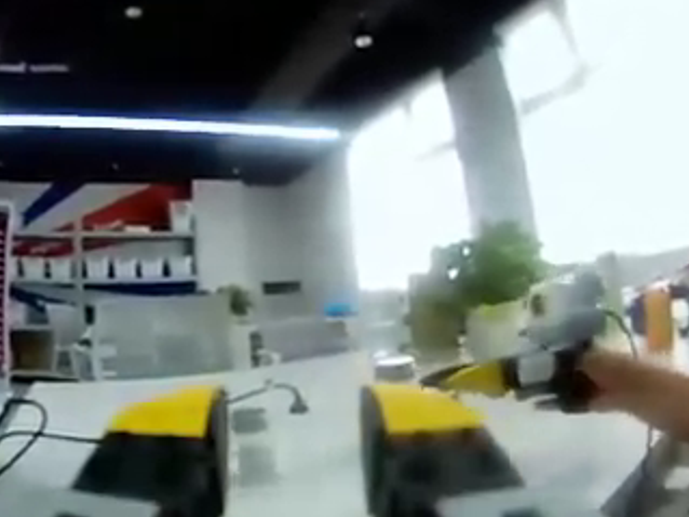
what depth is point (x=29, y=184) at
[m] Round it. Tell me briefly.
About 4.5m.
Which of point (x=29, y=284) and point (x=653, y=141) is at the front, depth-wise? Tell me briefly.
Point (x=653, y=141), by the look of it.
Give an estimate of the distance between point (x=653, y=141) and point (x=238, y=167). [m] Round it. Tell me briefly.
Around 4.8m, point to point.
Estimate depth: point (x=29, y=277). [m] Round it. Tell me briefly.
Estimated at 4.3m.
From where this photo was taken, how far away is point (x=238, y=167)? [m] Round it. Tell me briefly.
5.6m from the camera.
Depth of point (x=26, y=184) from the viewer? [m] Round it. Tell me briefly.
4.5m.
